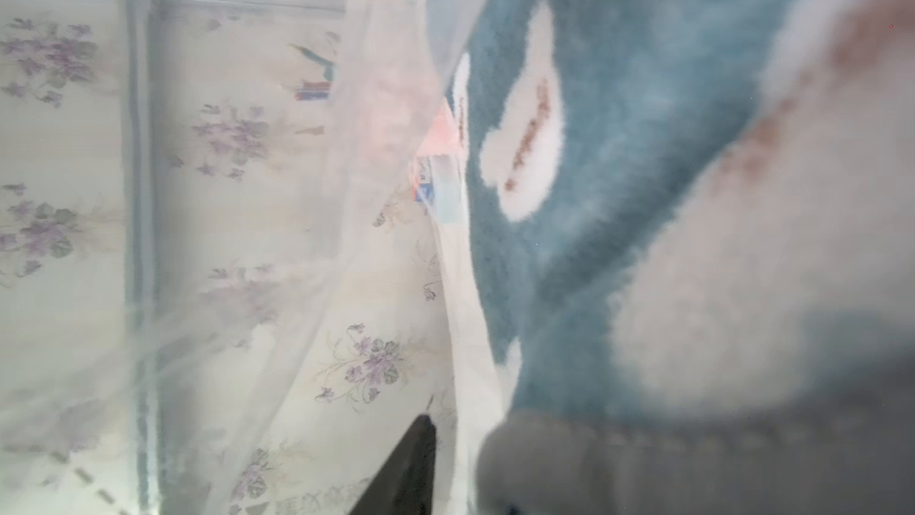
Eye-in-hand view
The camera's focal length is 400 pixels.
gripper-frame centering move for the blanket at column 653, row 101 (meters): right 0.023; up 0.072
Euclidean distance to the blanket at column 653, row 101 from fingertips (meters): 0.076
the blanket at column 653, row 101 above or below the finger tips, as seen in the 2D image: above
